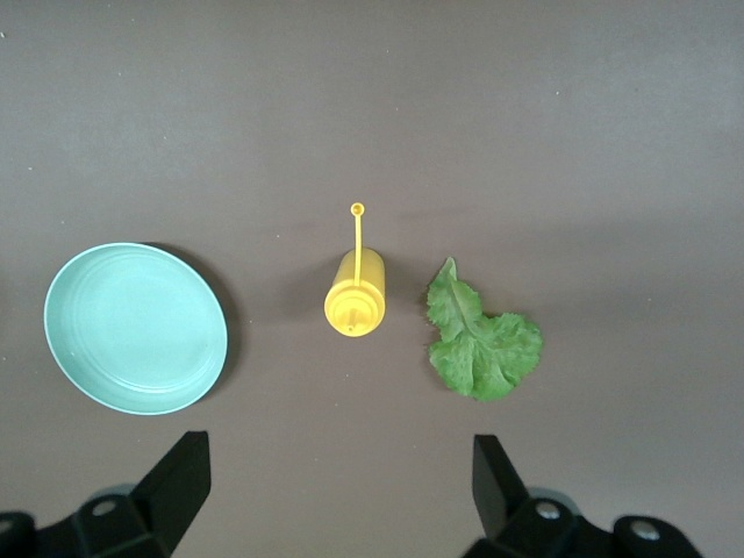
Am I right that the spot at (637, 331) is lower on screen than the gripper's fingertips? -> No.
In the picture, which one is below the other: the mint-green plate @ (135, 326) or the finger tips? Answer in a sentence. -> The finger tips appear below the mint-green plate @ (135, 326) in the picture.
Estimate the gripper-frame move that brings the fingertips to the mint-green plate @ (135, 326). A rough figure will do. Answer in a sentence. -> In the end effector's frame, the offset from the fingertips to the mint-green plate @ (135, 326) is 25 cm left, 3 cm down and 34 cm forward.
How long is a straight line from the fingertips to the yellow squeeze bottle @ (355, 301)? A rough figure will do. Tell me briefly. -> About 18 cm.
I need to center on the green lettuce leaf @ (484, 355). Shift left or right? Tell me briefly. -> Looks like right.
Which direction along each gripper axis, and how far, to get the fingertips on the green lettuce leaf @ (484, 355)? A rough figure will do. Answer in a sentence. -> Shift 14 cm right, 6 cm down and 33 cm forward.
